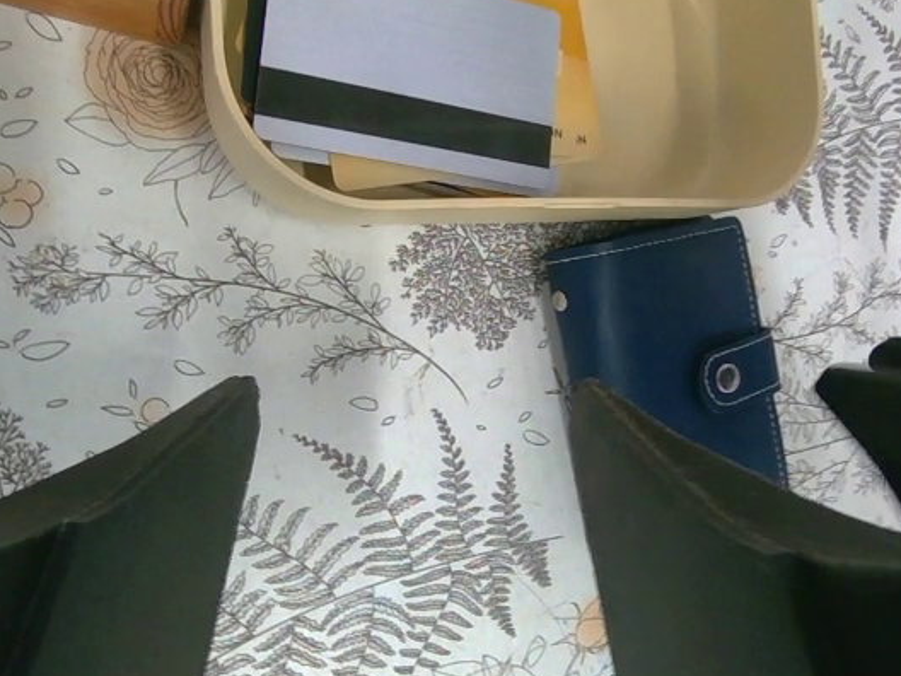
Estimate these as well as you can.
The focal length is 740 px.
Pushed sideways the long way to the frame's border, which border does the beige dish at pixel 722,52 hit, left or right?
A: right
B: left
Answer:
B
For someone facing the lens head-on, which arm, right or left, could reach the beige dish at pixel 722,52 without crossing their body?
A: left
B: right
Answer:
A
